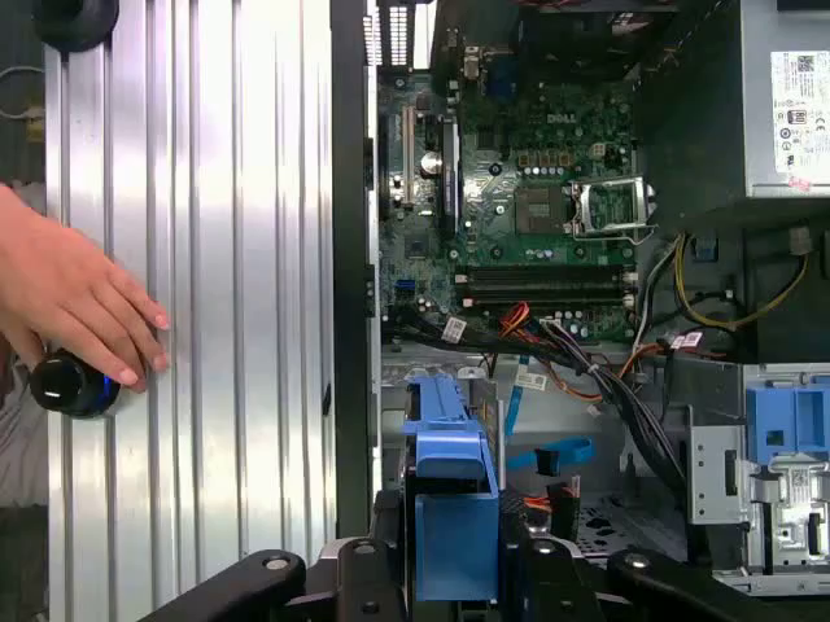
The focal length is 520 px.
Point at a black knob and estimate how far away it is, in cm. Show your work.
Position in the image: (64, 388)
Edges: (35, 367), (106, 412)
Apparent size = √((106 − 35)² + (412 − 367)²) = 84 px
Real size ≈ 6.5 cm
Distance = focal length × real size ÷ apparent size = 520 × 6.5 ÷ 84 = 40.2 cm
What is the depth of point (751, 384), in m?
0.317
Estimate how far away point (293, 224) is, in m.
0.477
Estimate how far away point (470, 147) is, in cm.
46.2
